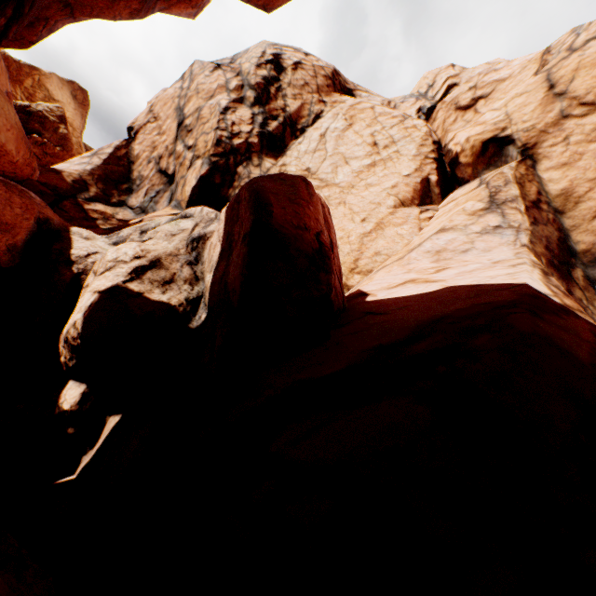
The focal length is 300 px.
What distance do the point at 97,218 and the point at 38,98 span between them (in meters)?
52.0

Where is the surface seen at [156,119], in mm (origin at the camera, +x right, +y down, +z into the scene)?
(-11436, -14456, 24156)

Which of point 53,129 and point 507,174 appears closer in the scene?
point 507,174

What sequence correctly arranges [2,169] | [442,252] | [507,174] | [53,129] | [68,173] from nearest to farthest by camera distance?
1. [442,252]
2. [507,174]
3. [2,169]
4. [68,173]
5. [53,129]

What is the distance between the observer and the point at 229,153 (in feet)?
61.3

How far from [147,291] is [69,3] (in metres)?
4.93

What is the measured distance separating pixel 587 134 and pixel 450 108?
980 cm

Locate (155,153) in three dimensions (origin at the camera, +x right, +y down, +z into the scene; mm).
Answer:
(-10879, -11093, 22828)

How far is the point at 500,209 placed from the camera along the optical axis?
35.7ft

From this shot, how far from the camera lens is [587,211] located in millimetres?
11312

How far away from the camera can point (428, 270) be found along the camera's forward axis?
828 centimetres

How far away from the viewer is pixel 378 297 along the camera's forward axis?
23.0 ft

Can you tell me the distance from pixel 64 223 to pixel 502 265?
14.5 metres

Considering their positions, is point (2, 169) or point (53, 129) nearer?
point (2, 169)

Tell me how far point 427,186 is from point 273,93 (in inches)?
524

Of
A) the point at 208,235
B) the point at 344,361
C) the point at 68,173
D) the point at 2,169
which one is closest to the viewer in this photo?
the point at 344,361

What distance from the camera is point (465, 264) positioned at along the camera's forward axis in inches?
321

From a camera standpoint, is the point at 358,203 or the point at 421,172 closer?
the point at 358,203

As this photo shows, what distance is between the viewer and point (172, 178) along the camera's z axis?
2119cm

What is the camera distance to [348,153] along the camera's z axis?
1908 centimetres

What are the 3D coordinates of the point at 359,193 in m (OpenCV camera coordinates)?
(3.37, -5.71, 16.23)

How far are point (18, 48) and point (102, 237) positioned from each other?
7346 millimetres

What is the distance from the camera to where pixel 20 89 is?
48.9 metres
